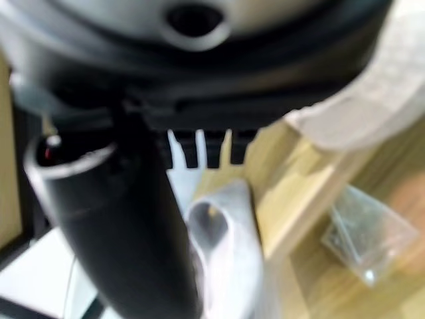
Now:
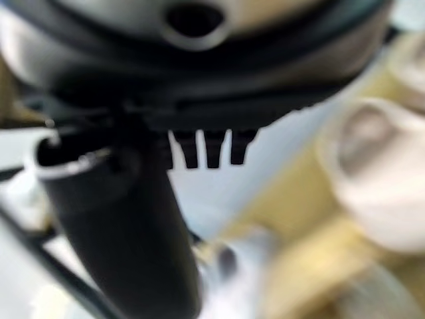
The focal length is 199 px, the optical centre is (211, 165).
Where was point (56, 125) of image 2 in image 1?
on the gripper
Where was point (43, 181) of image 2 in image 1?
on the gripper
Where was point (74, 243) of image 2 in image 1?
on the gripper
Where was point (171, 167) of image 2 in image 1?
on the gripper
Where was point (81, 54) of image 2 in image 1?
on the gripper
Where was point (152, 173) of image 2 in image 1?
on the gripper
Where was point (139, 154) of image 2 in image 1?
on the gripper
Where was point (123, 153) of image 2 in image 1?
on the gripper
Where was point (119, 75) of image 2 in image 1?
on the gripper
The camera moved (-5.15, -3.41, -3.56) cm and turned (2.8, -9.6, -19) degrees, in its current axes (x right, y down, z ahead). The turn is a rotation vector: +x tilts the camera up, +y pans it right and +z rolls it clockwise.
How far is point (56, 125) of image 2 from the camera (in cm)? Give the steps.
Match in image 1: it moves with the camera, so can't triangulate
Depth by eye ≈ 5.9 cm
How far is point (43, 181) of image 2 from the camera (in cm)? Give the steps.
Match in image 1: it moves with the camera, so can't triangulate
Depth by eye ≈ 5.3 cm
